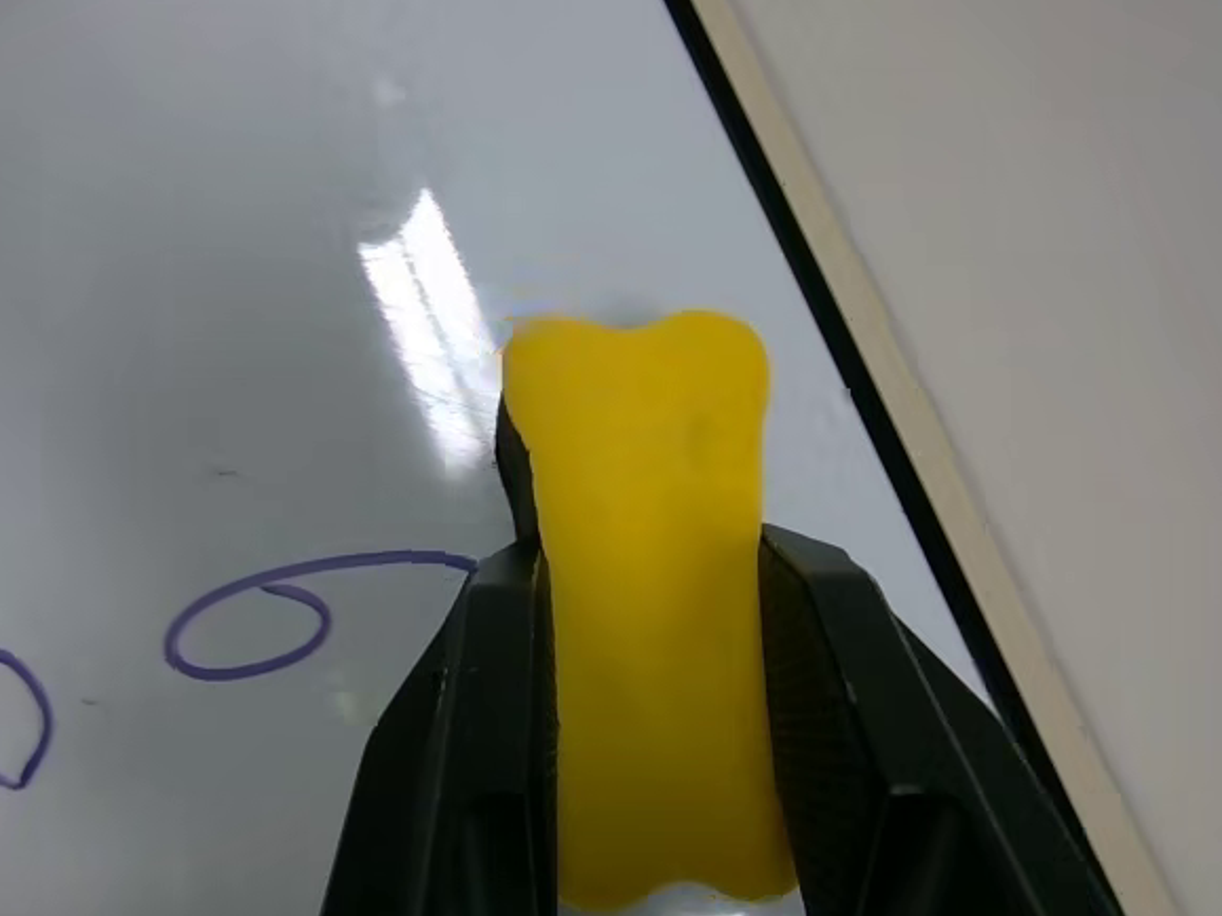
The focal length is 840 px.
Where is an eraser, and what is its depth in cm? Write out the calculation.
Location: (648, 598)
Edge pixels: (632, 327), (663, 885)
Span in pixels = √((663 - 632)² + (885 - 327)²) = 559 px
Real span ≈ 6.2 cm
Distance from the camera = focal length · real span / span in pixels = 840 · 6.2 / 559 = 9.3 cm
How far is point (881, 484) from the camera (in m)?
0.116
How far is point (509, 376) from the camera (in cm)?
10.1
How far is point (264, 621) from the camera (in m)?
0.117
